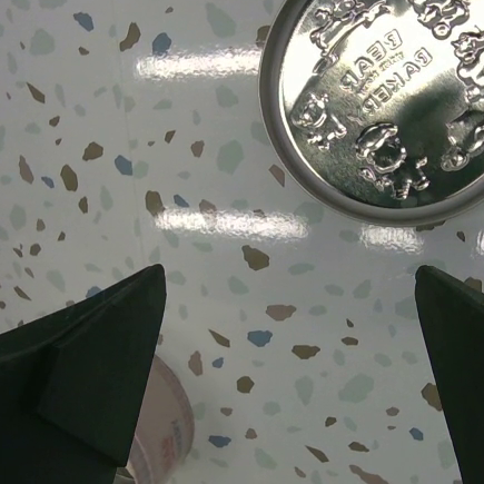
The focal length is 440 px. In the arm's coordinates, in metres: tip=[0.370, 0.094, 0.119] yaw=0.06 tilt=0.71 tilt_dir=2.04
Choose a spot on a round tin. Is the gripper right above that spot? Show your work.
Round tin: pixel (407, 69)
Going straight down, the gripper lands at: (348, 218)
Error right in the picture ≈ 0.026 m
Error up in the picture ≈ 0.077 m
Picture right, in the arm's axes = (cos(yaw), sin(yaw)) = (cos(0.06), sin(0.06)) = (0.998, 0.060)
Picture up, in the arm's axes = (-sin(yaw), cos(yaw)) = (-0.060, 0.998)
Move = error right * picture right + error up * picture up = 0.026 * (0.998, 0.060) + 0.077 * (-0.060, 0.998) = (0.021, 0.078) m
New position = tip + move = (0.370, 0.094) + (0.021, 0.078) = (0.391, 0.172) m
Distance to move = sqrt(0.021^2 + 0.078^2) = 0.081 m
Lined up (within 0.02 m)? 0.081 >= 0.02, so no
